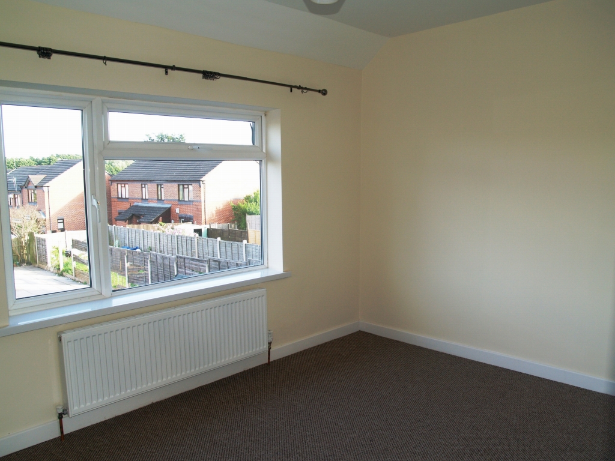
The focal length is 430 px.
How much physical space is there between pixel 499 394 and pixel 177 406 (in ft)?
7.22

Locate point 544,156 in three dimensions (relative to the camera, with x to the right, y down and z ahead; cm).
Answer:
(171, -54, 313)

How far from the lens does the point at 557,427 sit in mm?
2617

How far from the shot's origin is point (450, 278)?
3.66 m

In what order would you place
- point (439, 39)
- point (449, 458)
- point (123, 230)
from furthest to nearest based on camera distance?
1. point (439, 39)
2. point (123, 230)
3. point (449, 458)

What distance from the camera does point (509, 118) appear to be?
3262 millimetres

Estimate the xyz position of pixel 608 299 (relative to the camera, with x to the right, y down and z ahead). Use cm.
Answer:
(205, 47, 297)

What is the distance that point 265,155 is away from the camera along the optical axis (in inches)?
141

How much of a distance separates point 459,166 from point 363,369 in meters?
1.80

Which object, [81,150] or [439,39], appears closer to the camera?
[81,150]

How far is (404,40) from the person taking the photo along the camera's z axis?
3.72 metres

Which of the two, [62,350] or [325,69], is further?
[325,69]

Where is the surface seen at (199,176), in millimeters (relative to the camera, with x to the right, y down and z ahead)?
(-816, -404, 3270)

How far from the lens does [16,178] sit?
2484 mm

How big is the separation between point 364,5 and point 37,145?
230cm

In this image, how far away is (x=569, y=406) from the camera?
112 inches

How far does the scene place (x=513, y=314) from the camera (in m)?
3.36

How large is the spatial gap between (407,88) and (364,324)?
2.22 metres

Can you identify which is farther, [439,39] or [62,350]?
[439,39]

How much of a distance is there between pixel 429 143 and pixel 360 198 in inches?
33.2

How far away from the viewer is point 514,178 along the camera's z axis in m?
3.27

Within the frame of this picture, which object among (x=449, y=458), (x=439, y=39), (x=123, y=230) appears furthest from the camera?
(x=439, y=39)

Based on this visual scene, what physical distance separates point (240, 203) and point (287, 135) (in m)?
0.68
